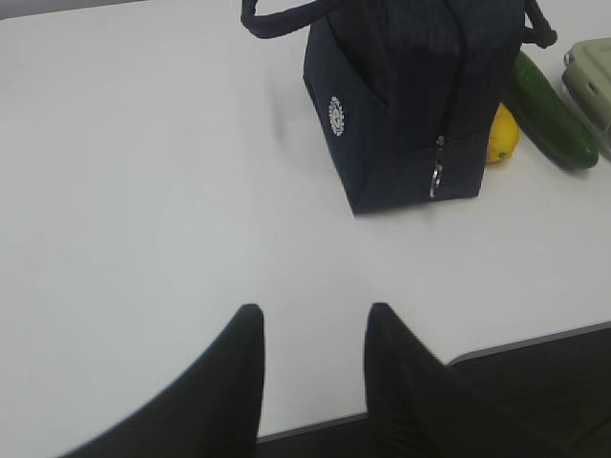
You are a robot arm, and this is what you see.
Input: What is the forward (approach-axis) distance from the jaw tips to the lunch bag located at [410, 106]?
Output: 251 mm
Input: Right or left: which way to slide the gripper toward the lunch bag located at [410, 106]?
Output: Right
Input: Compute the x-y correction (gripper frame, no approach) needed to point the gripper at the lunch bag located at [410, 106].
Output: Right by 73 mm, then up by 26 mm
